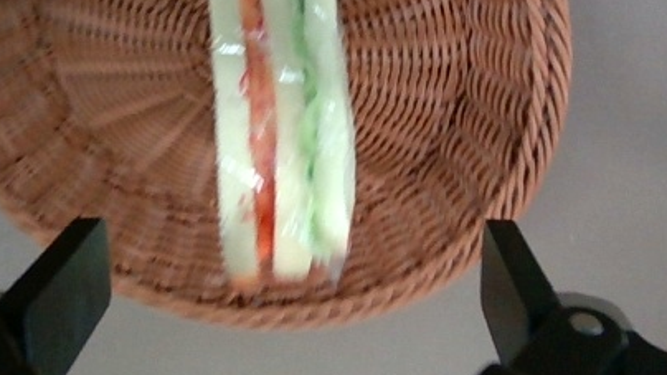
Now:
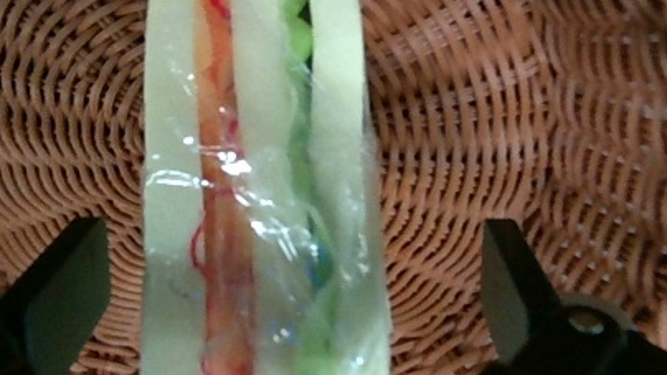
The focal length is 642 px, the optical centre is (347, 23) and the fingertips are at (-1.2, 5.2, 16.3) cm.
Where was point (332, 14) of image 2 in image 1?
out of view
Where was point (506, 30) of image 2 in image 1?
out of view
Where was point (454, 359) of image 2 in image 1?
[415, 197]
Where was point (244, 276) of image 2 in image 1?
[270, 97]
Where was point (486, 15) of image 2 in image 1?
out of view
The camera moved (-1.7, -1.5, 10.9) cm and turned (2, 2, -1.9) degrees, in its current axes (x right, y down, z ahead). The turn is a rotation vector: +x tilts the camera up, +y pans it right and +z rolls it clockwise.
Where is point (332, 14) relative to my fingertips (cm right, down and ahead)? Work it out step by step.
Match in image 1: out of view, so can't triangulate
Estimated depth: about 14.9 cm
Right of the camera = (x - centre x) * depth / focal length = (332 - 347) * 14.9 / 642 = -0.3 cm
Down from the camera = (y - centre y) * depth / focal length = (14 - 23) * 14.9 / 642 = -0.2 cm
Offset = (right, down, depth) - fingertips = (-0.3, -0.2, 14.9) - (-1.2, 5.2, 16.3) = (0.9, -5.4, -1.4) cm
Would the fingertips close on that exact spot? no
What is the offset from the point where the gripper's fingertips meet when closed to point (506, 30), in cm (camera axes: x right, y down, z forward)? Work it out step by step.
Match in image 1: out of view, so can't triangulate
Estimated depth: about 18.8 cm
Right of the camera = (x - centre x) * depth / focal length = (506 - 347) * 18.8 / 642 = 4.7 cm
Down from the camera = (y - centre y) * depth / focal length = (30 - 23) * 18.8 / 642 = 0.2 cm
Offset = (right, down, depth) - fingertips = (4.7, 0.2, 18.8) - (-1.2, 5.2, 16.3) = (5.9, -5.0, 2.5) cm
Would the fingertips close on that exact spot? no
